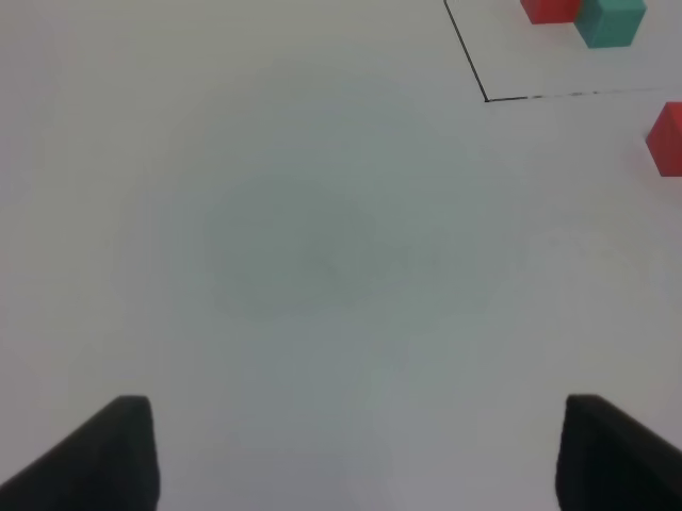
Q: is the spot at pixel (574, 175) nearer to camera compared to the spot at pixel (456, 349)
Answer yes or no.
A: No
Q: is the table @ (299, 257) nearer to camera compared to the spot at pixel (296, 402)
Answer yes or no.
A: No
Q: is the spot at pixel (293, 328) nearer to camera compared to the spot at pixel (561, 66)
Answer yes or no.
A: Yes
